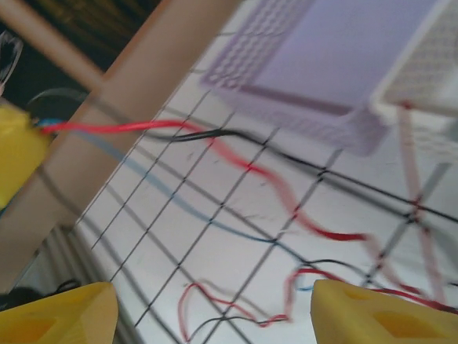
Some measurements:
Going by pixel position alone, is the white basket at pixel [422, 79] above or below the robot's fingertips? above
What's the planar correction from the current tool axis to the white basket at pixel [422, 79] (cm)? 20.2 centimeters to the right, 3.0 centimeters up
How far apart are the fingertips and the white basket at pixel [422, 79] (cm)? 31.3 centimeters
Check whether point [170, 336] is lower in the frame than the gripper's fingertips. yes
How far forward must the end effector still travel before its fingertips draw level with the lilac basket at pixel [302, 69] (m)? 0.412 meters
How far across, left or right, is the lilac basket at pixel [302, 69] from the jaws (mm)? 137 millimeters to the right
